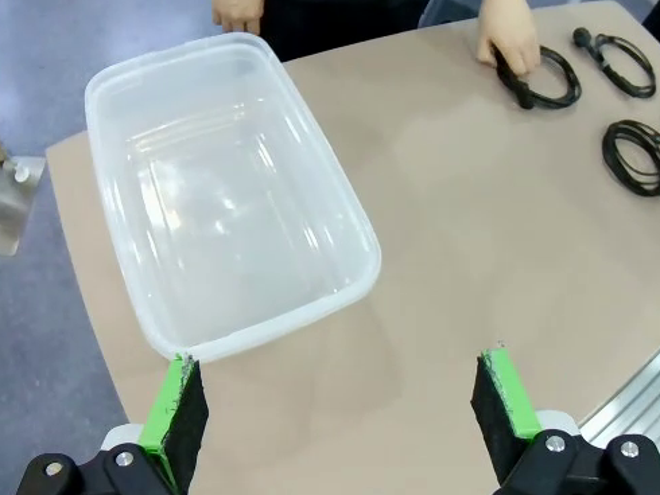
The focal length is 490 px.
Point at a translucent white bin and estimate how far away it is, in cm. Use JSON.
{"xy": [243, 236], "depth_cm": 51.7}
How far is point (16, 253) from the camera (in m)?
1.35
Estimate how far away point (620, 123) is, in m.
0.69
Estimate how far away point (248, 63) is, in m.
0.53
